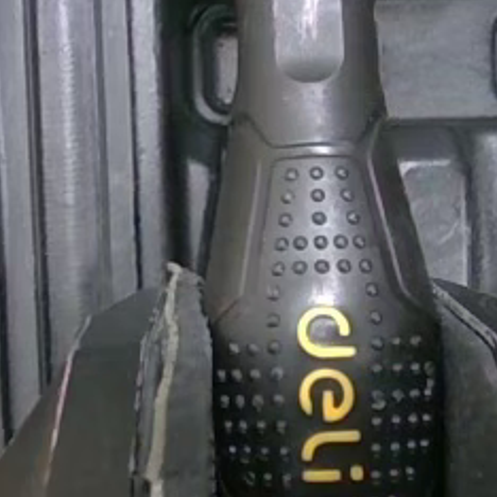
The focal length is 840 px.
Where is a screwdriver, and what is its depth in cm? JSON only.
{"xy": [321, 317], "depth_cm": 8.1}
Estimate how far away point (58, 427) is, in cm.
6.6
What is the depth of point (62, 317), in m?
0.100
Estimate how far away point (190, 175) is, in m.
0.112
